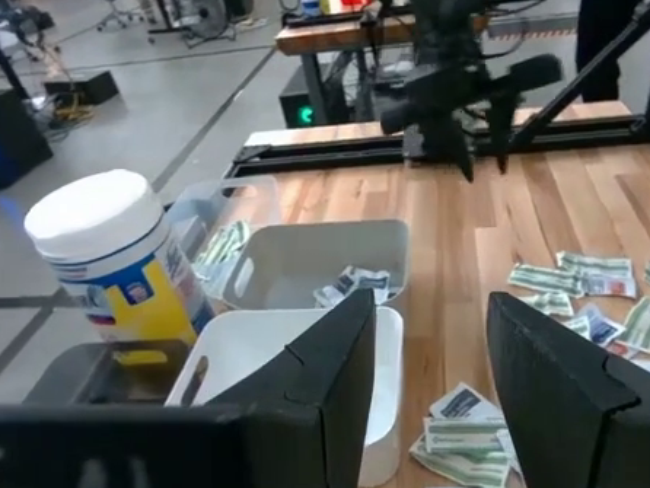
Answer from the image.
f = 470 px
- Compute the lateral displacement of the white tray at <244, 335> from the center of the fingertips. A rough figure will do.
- It comes to 16 centimeters to the left.
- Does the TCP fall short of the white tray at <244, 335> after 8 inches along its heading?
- Yes.
